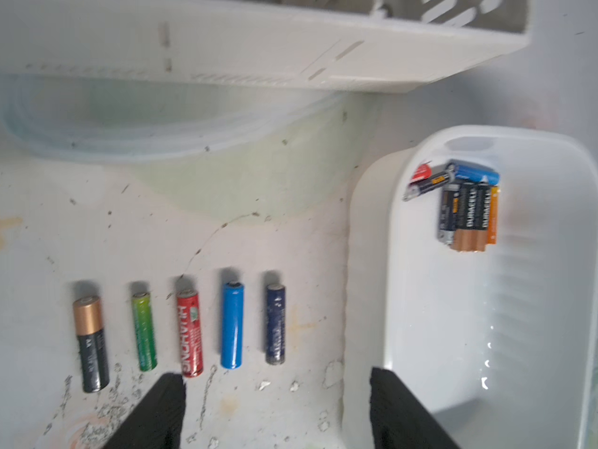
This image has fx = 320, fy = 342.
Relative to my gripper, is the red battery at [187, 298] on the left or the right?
Left.
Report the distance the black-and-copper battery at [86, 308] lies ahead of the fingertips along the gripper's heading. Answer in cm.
6.6 cm.
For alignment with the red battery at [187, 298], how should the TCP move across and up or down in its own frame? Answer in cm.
Left: 5.3 cm; down: 5.0 cm.
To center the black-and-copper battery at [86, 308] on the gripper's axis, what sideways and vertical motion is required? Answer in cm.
Left: 10.5 cm; down: 4.4 cm.
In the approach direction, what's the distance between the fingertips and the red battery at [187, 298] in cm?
7.9 cm.
